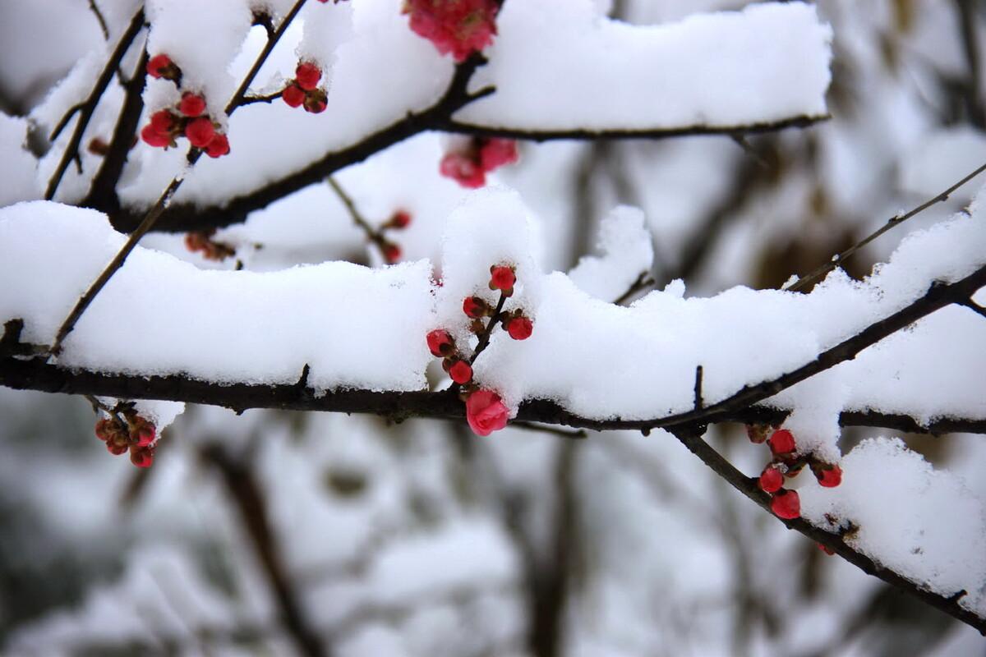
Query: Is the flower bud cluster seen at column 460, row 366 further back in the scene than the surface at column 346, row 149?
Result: No.
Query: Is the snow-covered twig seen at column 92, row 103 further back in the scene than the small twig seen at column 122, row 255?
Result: Yes.
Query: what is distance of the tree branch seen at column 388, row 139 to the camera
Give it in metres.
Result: 0.40 metres.
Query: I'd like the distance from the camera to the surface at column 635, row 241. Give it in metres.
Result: 0.39 metres.
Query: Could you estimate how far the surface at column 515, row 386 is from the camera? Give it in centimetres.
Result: 30 centimetres.
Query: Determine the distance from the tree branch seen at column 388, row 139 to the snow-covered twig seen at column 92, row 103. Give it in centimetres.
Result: 13 centimetres.
